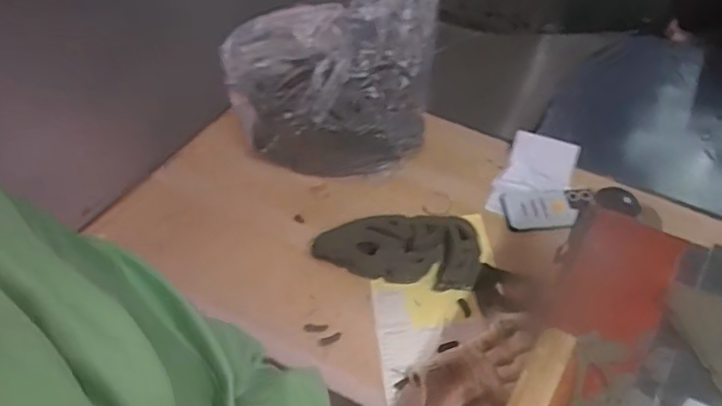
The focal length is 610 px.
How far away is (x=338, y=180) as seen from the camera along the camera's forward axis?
3.637ft

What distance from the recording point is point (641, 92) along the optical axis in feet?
5.343

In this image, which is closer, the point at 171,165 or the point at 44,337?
the point at 44,337

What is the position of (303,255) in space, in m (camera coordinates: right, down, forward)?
(-0.094, 0.088, 1.012)

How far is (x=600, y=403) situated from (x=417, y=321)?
40.0 cm

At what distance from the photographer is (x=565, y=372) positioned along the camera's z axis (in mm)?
540

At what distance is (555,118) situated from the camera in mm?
1661

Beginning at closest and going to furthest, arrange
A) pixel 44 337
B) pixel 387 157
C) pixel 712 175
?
1. pixel 44 337
2. pixel 387 157
3. pixel 712 175

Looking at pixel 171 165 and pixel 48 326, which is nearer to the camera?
pixel 48 326

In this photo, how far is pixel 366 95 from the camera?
3.438ft

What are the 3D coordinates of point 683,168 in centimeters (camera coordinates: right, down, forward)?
(80.4, -8.7, 147.5)

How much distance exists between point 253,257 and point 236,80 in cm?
31.7

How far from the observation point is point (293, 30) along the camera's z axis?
1.096 metres

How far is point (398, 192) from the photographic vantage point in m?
1.062

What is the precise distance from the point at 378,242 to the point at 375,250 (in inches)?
0.53

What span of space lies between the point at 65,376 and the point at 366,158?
889mm

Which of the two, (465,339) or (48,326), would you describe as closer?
(48,326)

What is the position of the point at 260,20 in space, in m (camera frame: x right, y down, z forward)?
(-0.174, -0.318, 1.117)

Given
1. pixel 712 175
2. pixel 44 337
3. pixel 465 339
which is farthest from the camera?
pixel 712 175

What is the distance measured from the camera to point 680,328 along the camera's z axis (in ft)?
1.845

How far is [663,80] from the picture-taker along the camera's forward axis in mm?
1635

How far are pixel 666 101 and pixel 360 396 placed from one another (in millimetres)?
1255

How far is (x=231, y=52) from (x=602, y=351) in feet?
2.730
